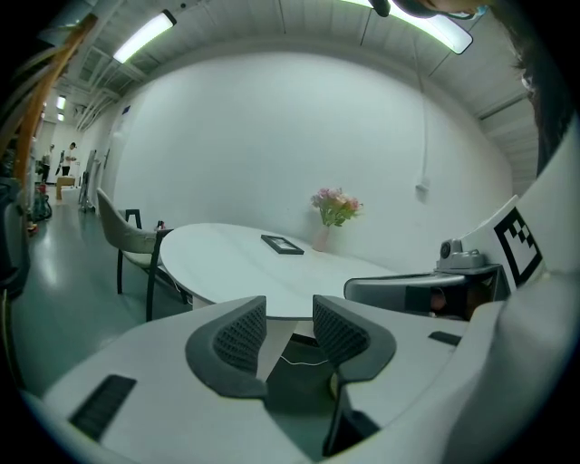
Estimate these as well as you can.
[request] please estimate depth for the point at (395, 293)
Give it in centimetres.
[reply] 9 centimetres.
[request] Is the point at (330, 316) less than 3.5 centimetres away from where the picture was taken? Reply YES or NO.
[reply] NO.
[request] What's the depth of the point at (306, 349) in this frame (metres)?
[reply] 0.75 metres.
